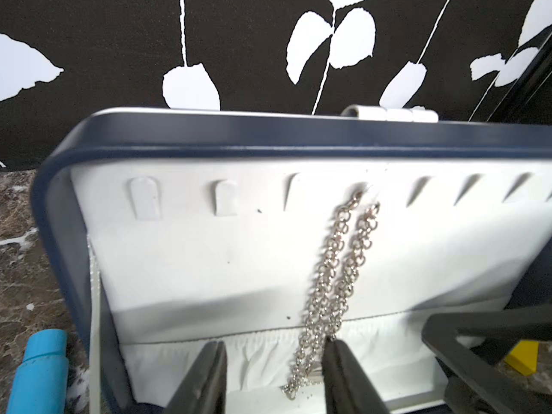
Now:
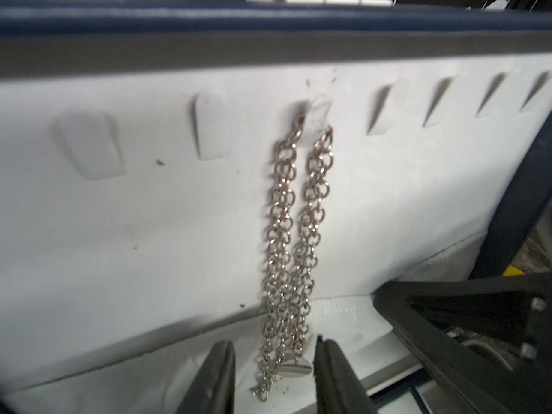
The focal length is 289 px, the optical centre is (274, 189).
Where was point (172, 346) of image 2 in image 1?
[227, 337]
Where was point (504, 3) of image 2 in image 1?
[535, 50]
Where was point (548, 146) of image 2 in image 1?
moved
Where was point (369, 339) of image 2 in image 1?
[377, 355]
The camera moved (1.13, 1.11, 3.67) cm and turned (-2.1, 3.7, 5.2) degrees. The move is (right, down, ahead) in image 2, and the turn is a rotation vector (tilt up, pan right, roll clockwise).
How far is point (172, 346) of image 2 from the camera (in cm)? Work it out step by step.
Same point in image 1: (227, 337)
Lens distortion: small, but non-square pixels can throw off triangulation
Depth by eye: about 10.7 cm
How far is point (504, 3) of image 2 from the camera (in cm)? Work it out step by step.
Same point in image 1: (535, 50)
Lens distortion: small, but non-square pixels can throw off triangulation
Depth by eye: about 53.2 cm
